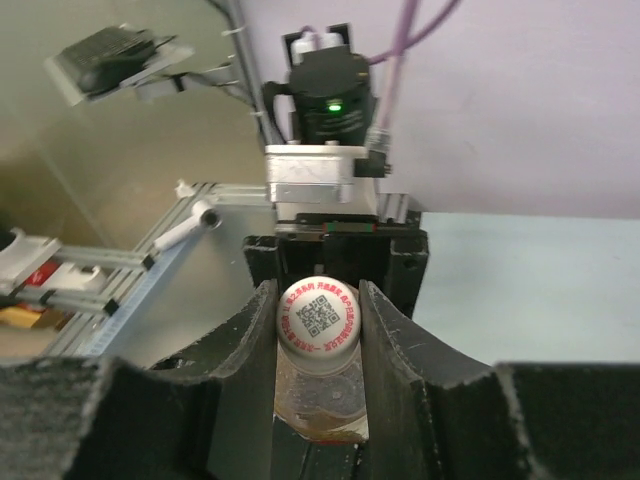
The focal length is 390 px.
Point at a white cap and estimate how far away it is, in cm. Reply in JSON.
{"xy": [318, 309], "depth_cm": 12.3}
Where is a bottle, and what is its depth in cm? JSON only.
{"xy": [318, 374], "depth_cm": 12.8}
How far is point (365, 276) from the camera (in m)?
0.260
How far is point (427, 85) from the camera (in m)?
0.705
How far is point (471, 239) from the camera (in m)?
0.737
